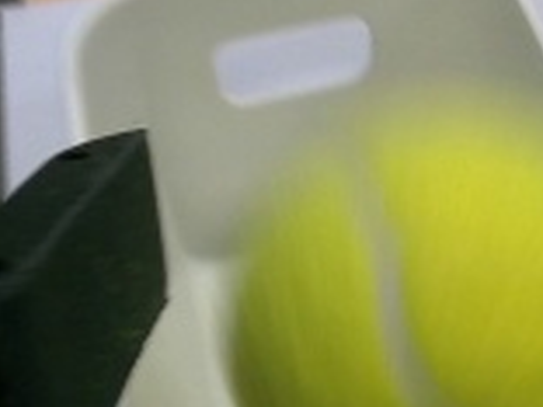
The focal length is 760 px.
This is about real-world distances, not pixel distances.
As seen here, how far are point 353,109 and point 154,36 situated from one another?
0.181 ft

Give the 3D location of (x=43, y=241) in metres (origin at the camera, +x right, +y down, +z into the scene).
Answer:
(-0.022, 0.004, 0.080)

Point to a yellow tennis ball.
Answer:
[450,325]

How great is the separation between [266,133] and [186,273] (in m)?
0.051

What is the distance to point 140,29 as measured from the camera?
7.20 inches

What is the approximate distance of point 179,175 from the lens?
21.8cm

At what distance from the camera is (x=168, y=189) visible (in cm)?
21.9

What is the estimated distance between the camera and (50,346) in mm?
78

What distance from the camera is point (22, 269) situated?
76 mm

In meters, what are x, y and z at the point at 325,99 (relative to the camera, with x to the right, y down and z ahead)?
(0.015, -0.028, 0.206)

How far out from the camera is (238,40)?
0.191 metres

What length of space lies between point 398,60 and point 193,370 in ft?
0.335

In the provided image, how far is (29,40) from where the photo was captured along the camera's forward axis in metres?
0.312

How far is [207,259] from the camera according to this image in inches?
9.26
